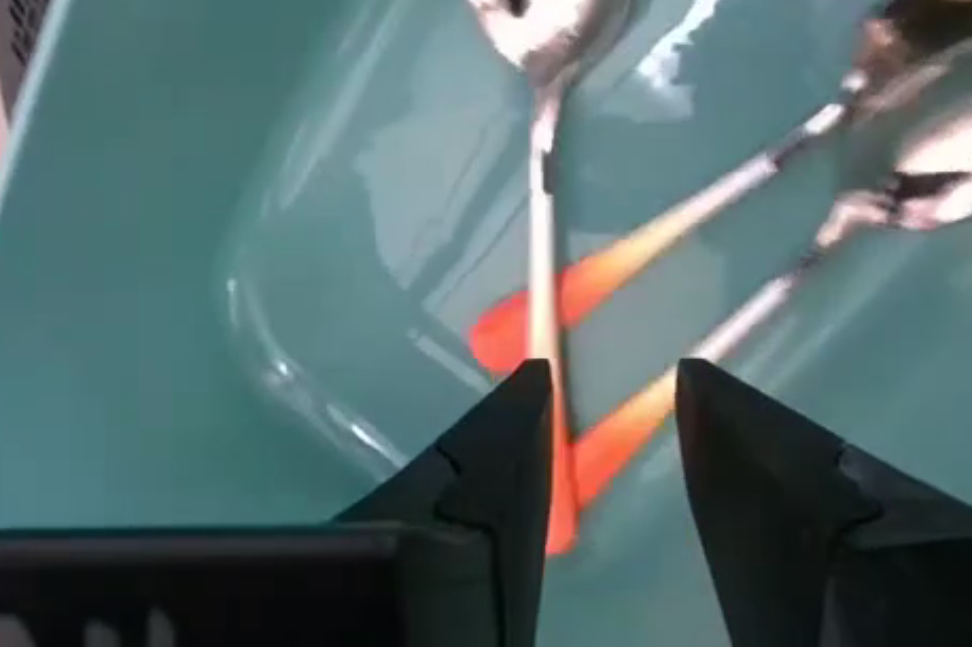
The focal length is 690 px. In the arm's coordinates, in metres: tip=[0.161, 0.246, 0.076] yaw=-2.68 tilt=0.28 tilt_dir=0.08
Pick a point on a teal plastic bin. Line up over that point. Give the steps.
Teal plastic bin: at (119, 308)
Where the gripper would land: (666, 276)
Gap right in the picture ≈ -0.131 m
Gap up in the picture ≈ -0.004 m
Picture right, in the arm's axes = (cos(yaw), sin(yaw)) = (cos(-2.68), sin(-2.68)) = (-0.895, -0.445)
Picture up, in the arm's axes = (-sin(yaw), cos(yaw)) = (0.445, -0.895)
Move = gap right * picture right + gap up * picture up = -0.131 * (-0.895, -0.445) + (-0.004) * (0.445, -0.895) = (0.115, 0.062) m
Goal = tip + move = (0.161, 0.246) + (0.115, 0.062) = (0.276, 0.308) m
Length of the move = sqrt(0.115^2 + 0.062^2) = 0.131 m
Lined up to begin with (within 0.02 m)? 0.131 >= 0.02, so no
